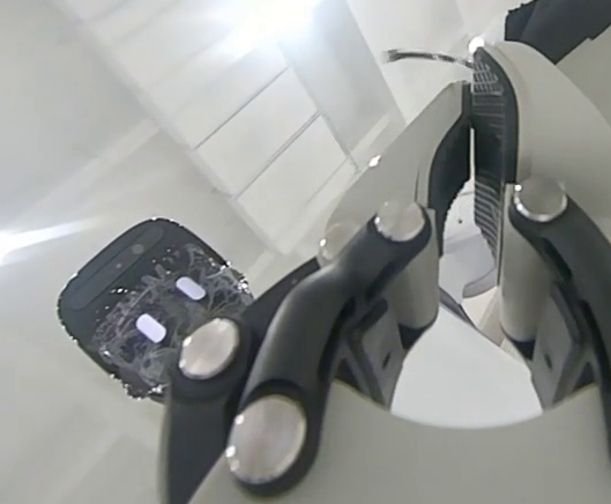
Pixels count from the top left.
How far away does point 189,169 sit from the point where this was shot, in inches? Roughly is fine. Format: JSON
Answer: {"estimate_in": 185}
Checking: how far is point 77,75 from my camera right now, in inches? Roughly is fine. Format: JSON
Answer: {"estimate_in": 158}
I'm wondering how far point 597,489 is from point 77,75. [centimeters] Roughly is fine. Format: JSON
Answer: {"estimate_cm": 446}
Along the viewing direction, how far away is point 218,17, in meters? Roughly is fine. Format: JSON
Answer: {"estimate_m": 4.18}
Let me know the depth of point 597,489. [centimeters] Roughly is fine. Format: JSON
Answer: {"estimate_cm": 6}
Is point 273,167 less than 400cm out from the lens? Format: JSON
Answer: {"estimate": false}
